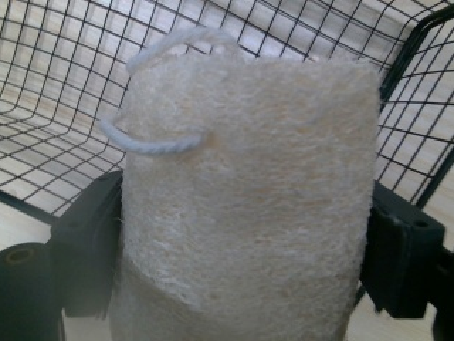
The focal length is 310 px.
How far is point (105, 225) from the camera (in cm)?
7.5
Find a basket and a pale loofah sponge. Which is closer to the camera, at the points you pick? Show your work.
Basket: pixel (16, 74), depth ≈ 20.0 cm
Pale loofah sponge: pixel (247, 208), depth ≈ 6.1 cm
Comparison: 6.1 < 20.0
Closer to the camera: pale loofah sponge
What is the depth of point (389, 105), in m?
0.170
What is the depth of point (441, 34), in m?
0.156
